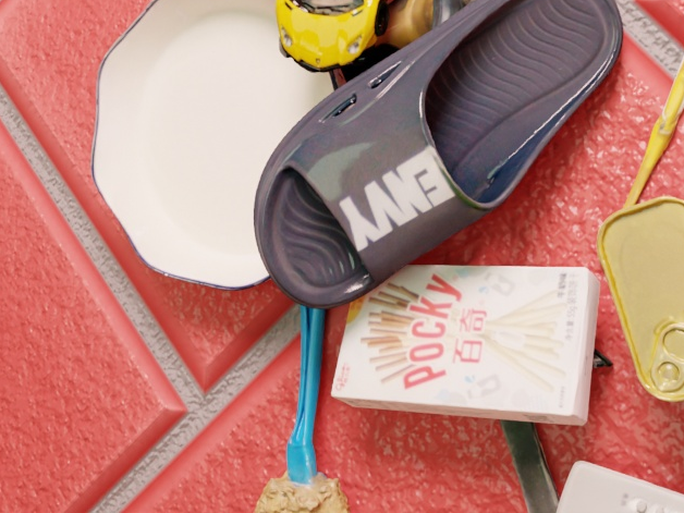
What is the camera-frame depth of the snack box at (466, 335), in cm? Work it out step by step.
Opposite edges: (344, 329), (594, 347)
Actual size across the line of sight ≈ 14.8 cm
Size in pixels = sqrt((594 - 344)^2 + (347 - 329)^2) = 251 px
Focal length ≈ 1000 px
Depth = focal length * actual size / size in pixels = 1000 * 14.8 / 251 = 59.0 cm
